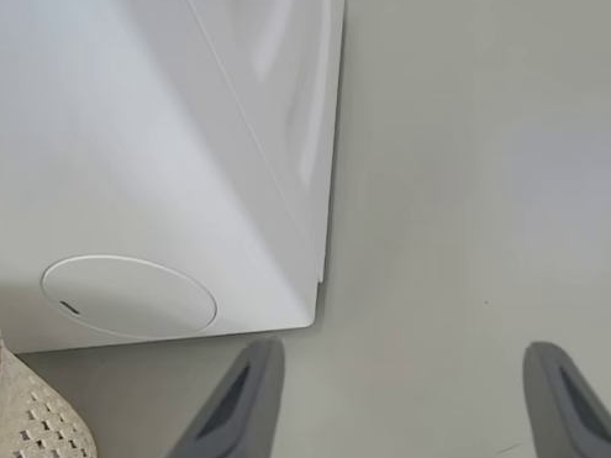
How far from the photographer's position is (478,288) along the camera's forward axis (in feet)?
1.358

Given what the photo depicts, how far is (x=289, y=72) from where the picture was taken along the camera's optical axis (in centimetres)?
41.5

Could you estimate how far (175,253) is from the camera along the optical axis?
1.151 ft

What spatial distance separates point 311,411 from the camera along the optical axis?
40.1 cm

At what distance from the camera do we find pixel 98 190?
0.312 m

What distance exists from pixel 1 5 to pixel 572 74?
1.421 feet

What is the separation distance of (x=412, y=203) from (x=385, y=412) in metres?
0.169

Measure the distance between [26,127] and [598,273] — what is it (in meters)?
0.345

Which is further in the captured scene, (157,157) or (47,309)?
(47,309)

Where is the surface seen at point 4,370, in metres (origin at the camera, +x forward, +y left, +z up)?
(0.341, 0.160, -0.076)

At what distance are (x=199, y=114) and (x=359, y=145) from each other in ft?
0.872

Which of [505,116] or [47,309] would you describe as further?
[505,116]

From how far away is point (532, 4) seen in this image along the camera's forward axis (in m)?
0.568

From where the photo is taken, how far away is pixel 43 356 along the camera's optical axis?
1.627 ft

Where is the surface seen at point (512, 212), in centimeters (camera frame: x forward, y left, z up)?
(44.0, -15.5, 1.2)

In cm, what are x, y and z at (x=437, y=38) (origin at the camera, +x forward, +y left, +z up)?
(57.7, -12.7, 18.1)

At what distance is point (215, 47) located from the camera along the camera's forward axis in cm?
30.2

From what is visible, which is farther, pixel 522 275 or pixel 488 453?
pixel 522 275

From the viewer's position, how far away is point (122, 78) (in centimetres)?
25.3

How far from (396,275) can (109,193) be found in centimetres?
21.2

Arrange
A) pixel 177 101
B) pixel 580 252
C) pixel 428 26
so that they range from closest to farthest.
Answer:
pixel 177 101 < pixel 580 252 < pixel 428 26

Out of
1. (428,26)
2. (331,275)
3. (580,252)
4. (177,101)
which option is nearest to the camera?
(177,101)

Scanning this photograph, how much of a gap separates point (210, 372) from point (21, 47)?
26.4cm
